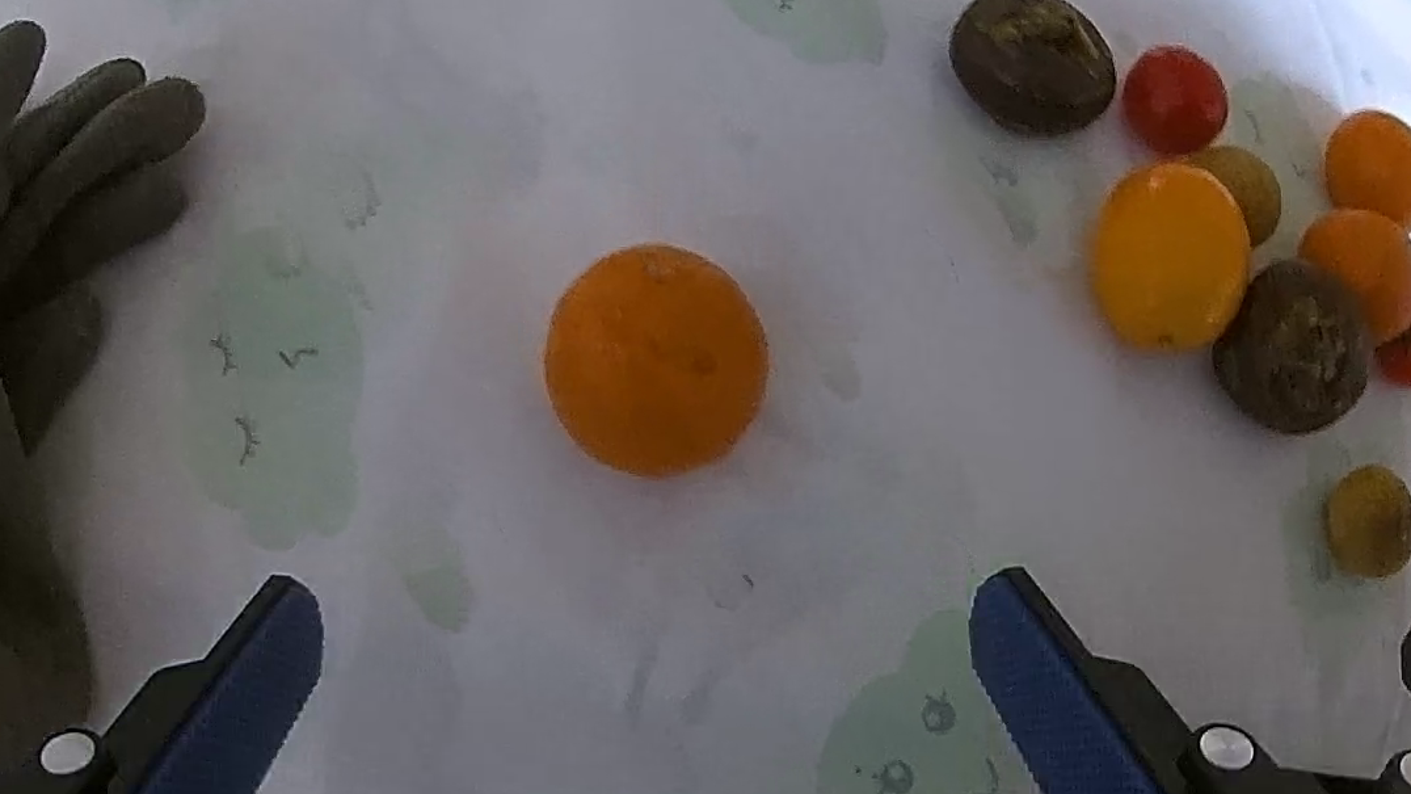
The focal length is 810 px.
### If someone pokes the left side of the orange at pixel <655, 362> from the camera's perspective, does it slide closer or farther with respect to the dark brown round fruit at pixel <1033, 66>?
closer

### Put a dot at the midpoint of the dark brown round fruit at pixel <1033, 66> and the orange at pixel <655, 362>: is the orange at pixel <655, 362> to the dot's right or left?
left

